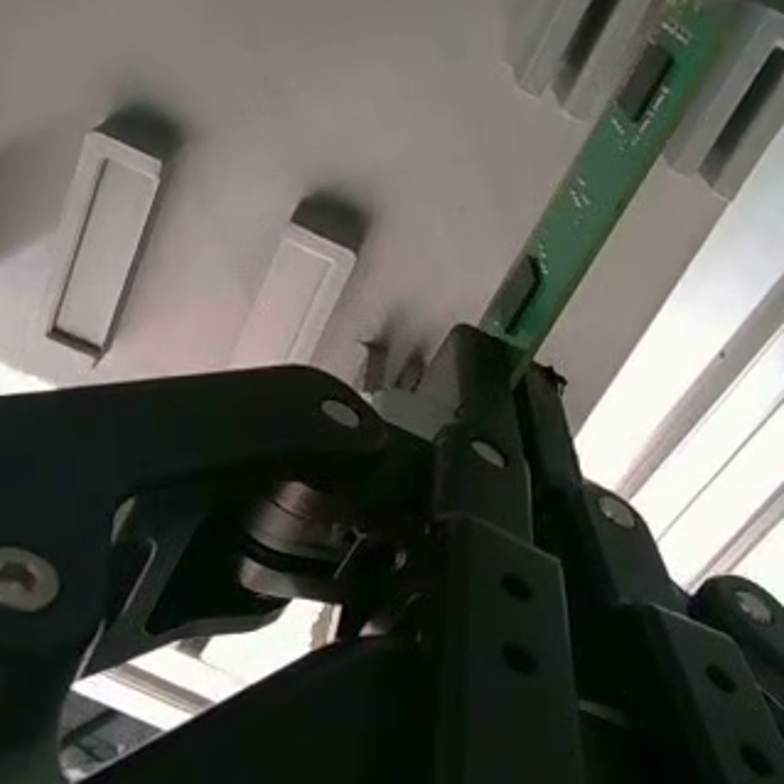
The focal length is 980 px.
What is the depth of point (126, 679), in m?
0.322
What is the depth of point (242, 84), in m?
0.216
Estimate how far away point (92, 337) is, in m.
0.244
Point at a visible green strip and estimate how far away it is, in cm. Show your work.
Position in the image: (608, 173)
Endpoints: (512, 340), (703, 5)
Size in the image = sqrt((703 - 512)^2 + (340 - 5)^2) = 386 px
Actual size ≈ 6.1 cm
Distance from the camera = focal length * actual size / size in the image = 980 * 6.1 / 386 = 15.5 cm
